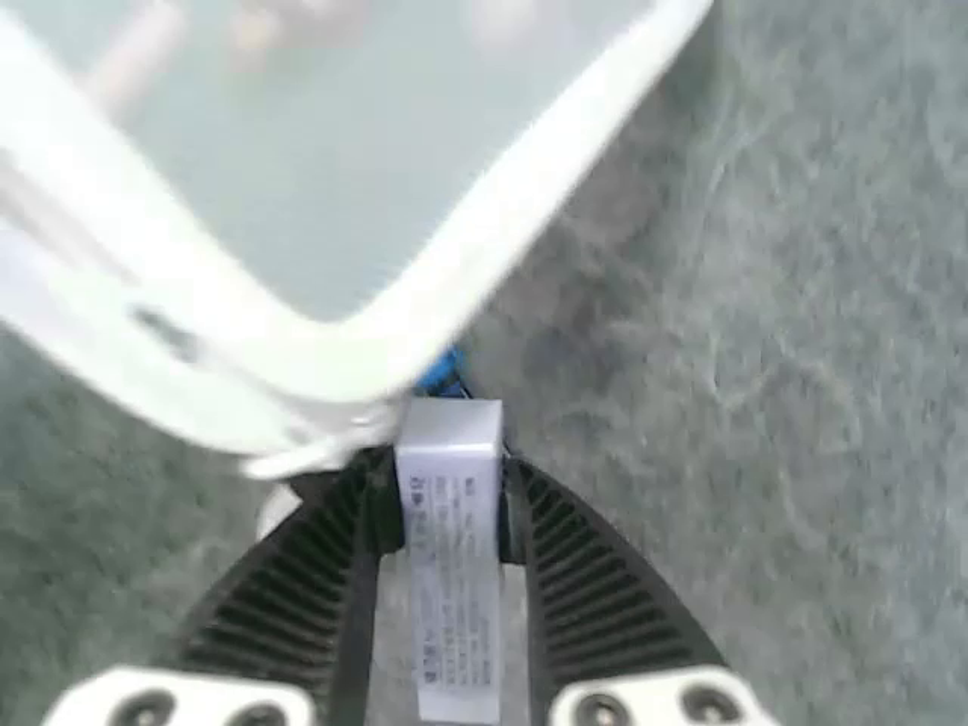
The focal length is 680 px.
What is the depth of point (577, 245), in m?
0.22
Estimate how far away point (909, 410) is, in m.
0.23
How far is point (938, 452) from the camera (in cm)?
23.2
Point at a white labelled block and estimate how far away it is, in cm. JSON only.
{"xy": [451, 583], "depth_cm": 13.0}
